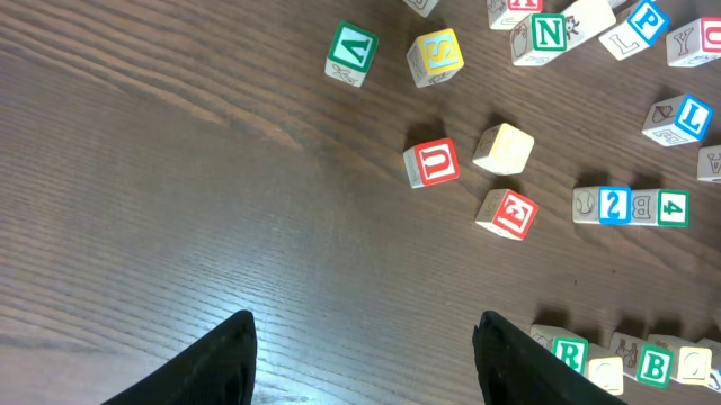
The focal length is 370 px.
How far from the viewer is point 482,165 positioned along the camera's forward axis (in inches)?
11.84

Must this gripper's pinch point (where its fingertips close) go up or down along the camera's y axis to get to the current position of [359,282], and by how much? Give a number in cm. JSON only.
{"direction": "down", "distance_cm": 2.9}

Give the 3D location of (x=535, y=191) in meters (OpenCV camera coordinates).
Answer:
(0.147, -0.010, 0.311)

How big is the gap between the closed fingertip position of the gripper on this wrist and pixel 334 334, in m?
0.203

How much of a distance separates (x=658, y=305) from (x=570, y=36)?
251mm

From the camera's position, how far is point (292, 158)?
11.11 inches

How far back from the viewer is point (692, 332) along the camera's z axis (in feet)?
1.087

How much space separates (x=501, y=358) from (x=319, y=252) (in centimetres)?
21.5

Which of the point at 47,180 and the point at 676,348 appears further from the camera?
the point at 676,348

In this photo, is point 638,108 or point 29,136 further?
point 638,108

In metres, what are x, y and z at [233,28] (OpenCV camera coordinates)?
(-0.099, -0.134, 0.278)

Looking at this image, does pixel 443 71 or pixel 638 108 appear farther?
pixel 638 108

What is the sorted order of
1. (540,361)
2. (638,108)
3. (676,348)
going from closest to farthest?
(540,361)
(676,348)
(638,108)

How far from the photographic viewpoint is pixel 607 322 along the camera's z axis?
31.9 centimetres

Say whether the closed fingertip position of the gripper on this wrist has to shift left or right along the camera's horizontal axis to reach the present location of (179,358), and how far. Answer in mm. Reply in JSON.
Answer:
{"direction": "left", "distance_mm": 34}

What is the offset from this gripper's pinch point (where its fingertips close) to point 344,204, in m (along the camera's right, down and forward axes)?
(-0.014, -0.033, 0.192)

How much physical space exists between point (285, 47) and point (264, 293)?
0.622ft

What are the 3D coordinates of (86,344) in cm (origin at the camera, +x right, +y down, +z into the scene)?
(-19.8, 10.1, 25.9)

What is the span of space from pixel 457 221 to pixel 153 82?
0.843 ft

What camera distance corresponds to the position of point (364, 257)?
289mm

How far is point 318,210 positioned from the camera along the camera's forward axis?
0.284 metres

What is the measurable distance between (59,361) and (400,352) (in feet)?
0.813

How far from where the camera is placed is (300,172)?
283 mm

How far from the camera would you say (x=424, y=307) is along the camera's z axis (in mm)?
295

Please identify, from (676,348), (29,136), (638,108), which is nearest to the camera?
(29,136)

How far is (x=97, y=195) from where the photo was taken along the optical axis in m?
0.262

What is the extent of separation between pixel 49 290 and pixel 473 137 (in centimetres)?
33.8
